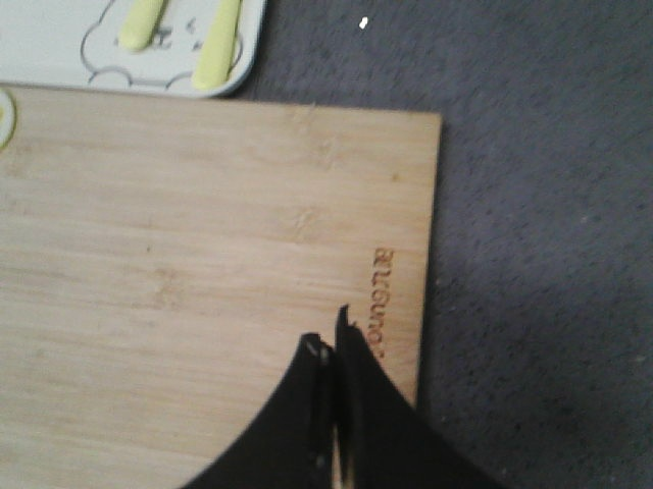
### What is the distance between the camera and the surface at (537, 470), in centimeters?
24.8

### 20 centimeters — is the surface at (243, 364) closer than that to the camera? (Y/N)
N

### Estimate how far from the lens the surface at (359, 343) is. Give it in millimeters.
105

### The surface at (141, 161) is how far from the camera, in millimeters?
305

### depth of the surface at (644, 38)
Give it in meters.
0.317

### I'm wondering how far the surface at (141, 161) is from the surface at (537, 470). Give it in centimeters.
27.3

